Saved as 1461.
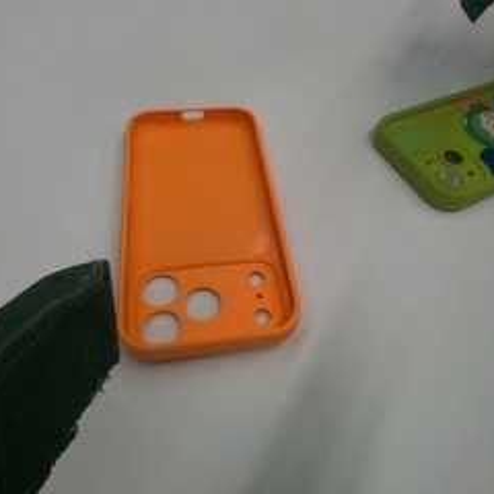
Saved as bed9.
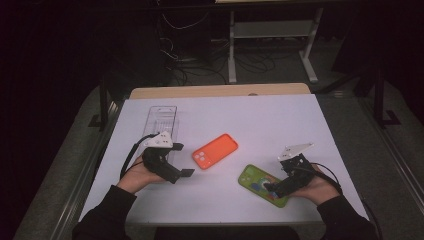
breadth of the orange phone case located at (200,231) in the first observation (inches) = 3.0
